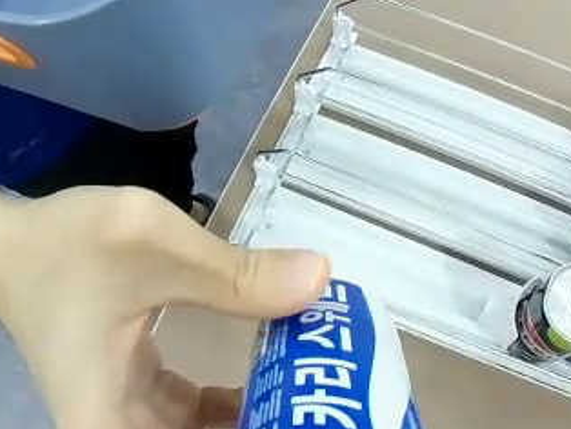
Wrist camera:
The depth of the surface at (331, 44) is 56 cm.
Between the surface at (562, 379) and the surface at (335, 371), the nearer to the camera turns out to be the surface at (335, 371).
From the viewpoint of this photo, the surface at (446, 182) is 51 cm away.
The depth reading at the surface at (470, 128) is 53 cm.
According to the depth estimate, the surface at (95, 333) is 20 cm from the camera.
